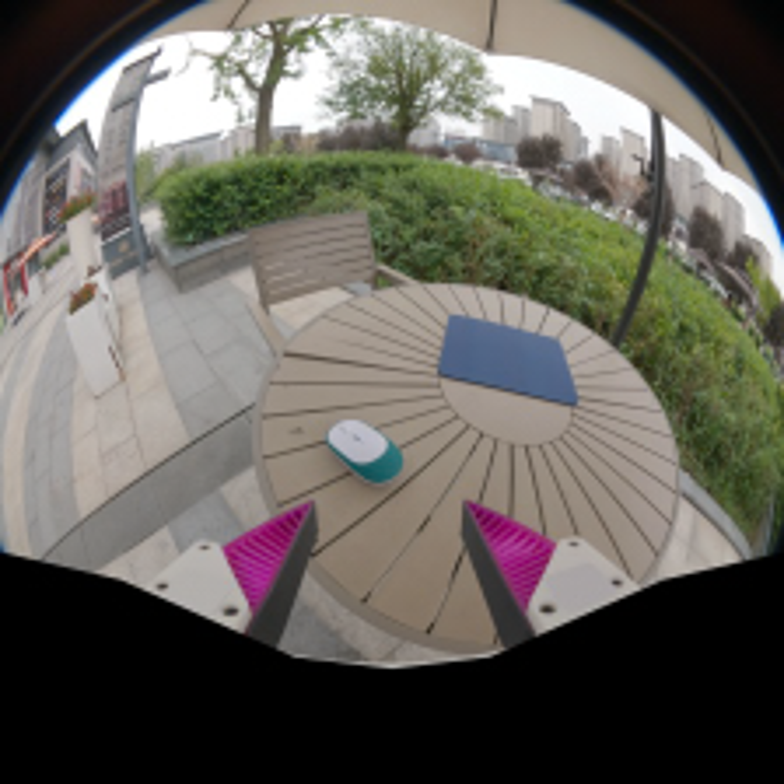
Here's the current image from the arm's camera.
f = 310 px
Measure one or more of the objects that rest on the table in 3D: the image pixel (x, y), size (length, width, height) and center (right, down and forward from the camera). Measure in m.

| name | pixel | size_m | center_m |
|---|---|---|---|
| white and teal computer mouse | [372, 456] | [0.098, 0.051, 0.032] | [-0.034, 0.071, 0.355] |

